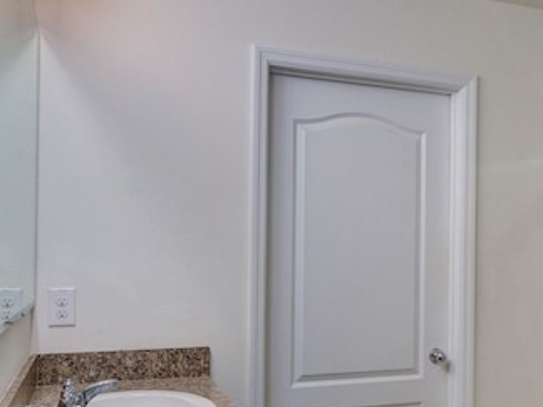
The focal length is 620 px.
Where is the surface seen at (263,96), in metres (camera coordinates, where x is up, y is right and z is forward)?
(0.37, -0.02, 2.27)

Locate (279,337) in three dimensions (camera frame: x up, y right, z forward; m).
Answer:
(-0.50, 0.03, 2.31)

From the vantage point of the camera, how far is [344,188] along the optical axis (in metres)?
2.41

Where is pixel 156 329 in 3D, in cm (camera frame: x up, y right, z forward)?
(-42, -37, 214)

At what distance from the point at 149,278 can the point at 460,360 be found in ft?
4.05

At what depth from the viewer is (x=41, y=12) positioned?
214 centimetres

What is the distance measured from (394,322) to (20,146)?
143cm

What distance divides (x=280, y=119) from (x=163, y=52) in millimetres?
462

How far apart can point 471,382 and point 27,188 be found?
1726 millimetres

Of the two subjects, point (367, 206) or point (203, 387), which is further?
point (367, 206)

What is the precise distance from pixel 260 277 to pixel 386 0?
3.85ft

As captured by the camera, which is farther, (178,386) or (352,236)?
(352,236)

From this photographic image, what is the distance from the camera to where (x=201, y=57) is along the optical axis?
2253mm

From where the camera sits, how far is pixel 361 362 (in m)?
2.37

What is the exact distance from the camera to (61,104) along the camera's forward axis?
2130 millimetres

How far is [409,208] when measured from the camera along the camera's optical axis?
8.04 feet

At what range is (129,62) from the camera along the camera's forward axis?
2.20 meters

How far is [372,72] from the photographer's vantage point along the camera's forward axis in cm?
239

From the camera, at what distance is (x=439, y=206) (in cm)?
248

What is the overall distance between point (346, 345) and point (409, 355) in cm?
28

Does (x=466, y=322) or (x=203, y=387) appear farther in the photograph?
(x=466, y=322)
